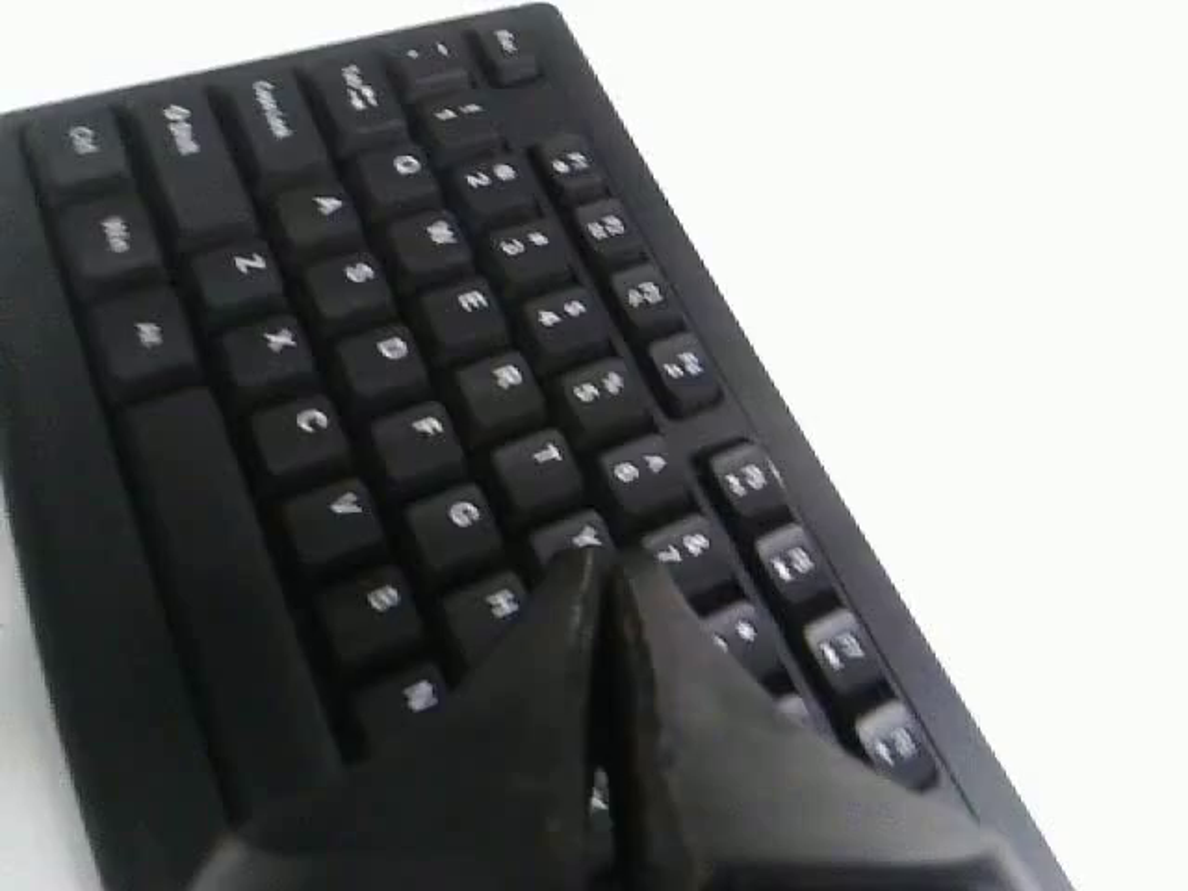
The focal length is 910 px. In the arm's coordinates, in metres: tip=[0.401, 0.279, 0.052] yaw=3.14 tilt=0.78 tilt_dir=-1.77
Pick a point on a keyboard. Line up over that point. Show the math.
Keyboard: at (368, 333)
Spot straight below the gripper: (549, 698)
Gap right in the image ≈ -0.038 m
Gap up in the image ≈ 0.069 m
Image right, in the arm's axes = (cos(yaw), sin(yaw)) = (cos(3.14), sin(3.14)) = (-1.000, 0.002)
Image up, in the arm's axes = (-sin(yaw), cos(yaw)) = (-0.002, -1.000)
Move = gap right × image right + gap up × image up = -0.038 × (-1.000, 0.002) + 0.069 × (-0.002, -1.000) = (0.038, -0.069) m
Target = tip + move = (0.401, 0.279) + (0.038, -0.069) = (0.439, 0.210) m
Distance to move = √(0.038² + (-0.069)²) = 0.079 m
Lined up already (within 0.02 m)? 0.079 ≥ 0.02, so no
